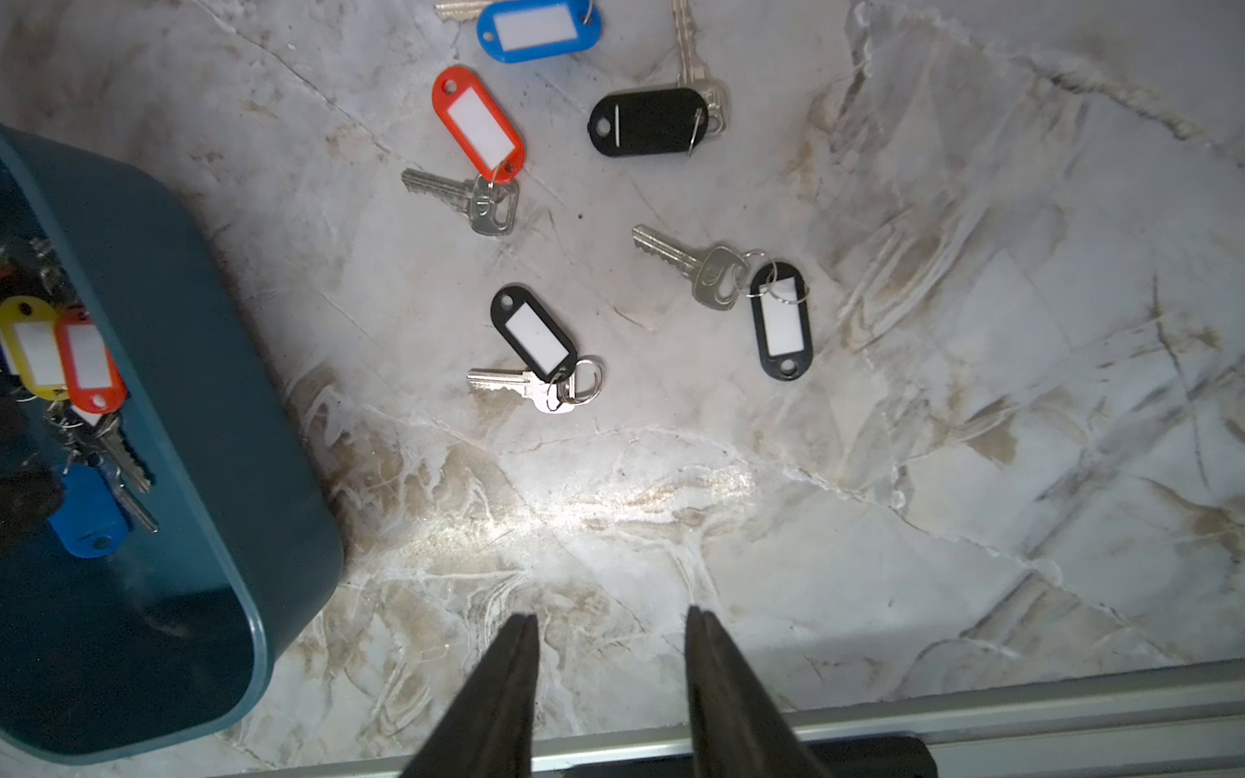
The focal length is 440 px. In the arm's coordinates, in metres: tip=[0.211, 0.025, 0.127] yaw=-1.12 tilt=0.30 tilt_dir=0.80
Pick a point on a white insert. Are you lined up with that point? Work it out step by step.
White insert: pixel (486, 136)
Spot straight below the gripper: (643, 454)
Gap right in the picture ~ -0.069 m
Gap up in the picture ~ 0.131 m
Picture right, in the arm's axes = (cos(yaw), sin(yaw)) = (cos(-1.12), sin(-1.12)) = (0.436, -0.900)
Picture up, in the arm's axes = (-sin(yaw), cos(yaw)) = (0.900, 0.436)
Move = gap right * picture right + gap up * picture up = -0.069 * (0.436, -0.900) + 0.131 * (0.900, 0.436) = (0.088, 0.119) m
New position = tip + move = (0.211, 0.025) + (0.088, 0.119) = (0.299, 0.144) m
Distance to move = sqrt(0.088**2 + 0.119**2) = 0.148 m
Lined up (within 0.02 m)? 0.148 >= 0.02, so no
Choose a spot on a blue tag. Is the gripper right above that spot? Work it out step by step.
Blue tag: pixel (525, 30)
Spot straight below the gripper: (643, 454)
Gap right in the picture ~ -0.048 m
Gap up in the picture ~ 0.162 m
Picture right, in the arm's axes = (cos(yaw), sin(yaw)) = (cos(-1.12), sin(-1.12)) = (0.436, -0.900)
Picture up, in the arm's axes = (-sin(yaw), cos(yaw)) = (0.900, 0.436)
Move = gap right * picture right + gap up * picture up = -0.048 * (0.436, -0.900) + 0.162 * (0.900, 0.436) = (0.125, 0.114) m
New position = tip + move = (0.211, 0.025) + (0.125, 0.114) = (0.336, 0.139) m
Distance to move = sqrt(0.125**2 + 0.114**2) = 0.169 m
Lined up (within 0.02 m)? 0.169 >= 0.02, so no
